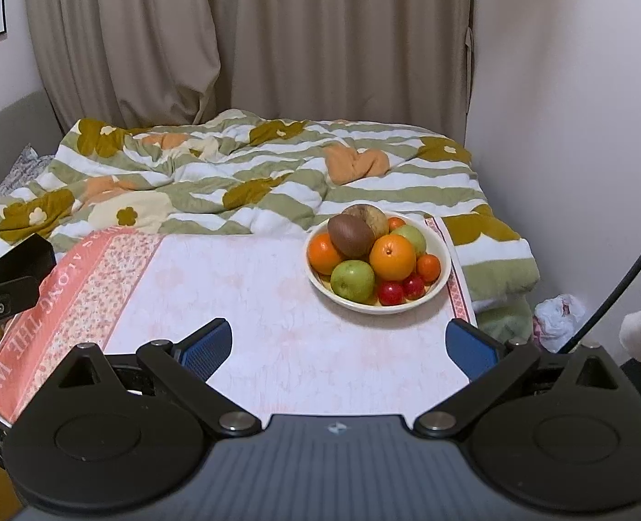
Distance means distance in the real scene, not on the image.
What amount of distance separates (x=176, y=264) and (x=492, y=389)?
0.502 metres

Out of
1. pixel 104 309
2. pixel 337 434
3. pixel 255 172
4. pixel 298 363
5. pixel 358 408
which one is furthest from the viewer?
pixel 255 172

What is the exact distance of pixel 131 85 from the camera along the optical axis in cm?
125.7

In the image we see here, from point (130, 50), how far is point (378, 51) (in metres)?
1.132

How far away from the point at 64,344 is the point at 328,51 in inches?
56.16

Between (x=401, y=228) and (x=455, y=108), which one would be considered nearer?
(x=401, y=228)

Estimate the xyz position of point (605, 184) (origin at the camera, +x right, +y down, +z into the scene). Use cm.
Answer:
(63.8, -16.1, 55.2)

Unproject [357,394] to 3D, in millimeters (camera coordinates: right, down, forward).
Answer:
(38, 142, 339)

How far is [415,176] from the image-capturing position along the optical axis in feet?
3.313

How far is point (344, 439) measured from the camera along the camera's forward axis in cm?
5.4

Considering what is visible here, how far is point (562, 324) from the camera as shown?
2.206ft

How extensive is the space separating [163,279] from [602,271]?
0.884 m

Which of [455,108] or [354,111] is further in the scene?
[354,111]

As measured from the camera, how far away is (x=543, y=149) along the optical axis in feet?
2.604

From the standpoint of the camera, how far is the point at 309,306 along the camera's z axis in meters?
0.432

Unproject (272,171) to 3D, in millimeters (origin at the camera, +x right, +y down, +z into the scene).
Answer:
(-155, -280, 1052)

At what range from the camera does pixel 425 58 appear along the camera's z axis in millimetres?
1283

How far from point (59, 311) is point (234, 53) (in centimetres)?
130.8

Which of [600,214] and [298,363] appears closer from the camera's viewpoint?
[298,363]

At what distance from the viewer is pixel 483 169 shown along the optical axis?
1.224 meters

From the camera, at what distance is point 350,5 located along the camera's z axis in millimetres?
1127

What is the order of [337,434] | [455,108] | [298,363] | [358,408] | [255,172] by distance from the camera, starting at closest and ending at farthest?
[337,434], [358,408], [298,363], [255,172], [455,108]

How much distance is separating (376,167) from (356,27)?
0.709m
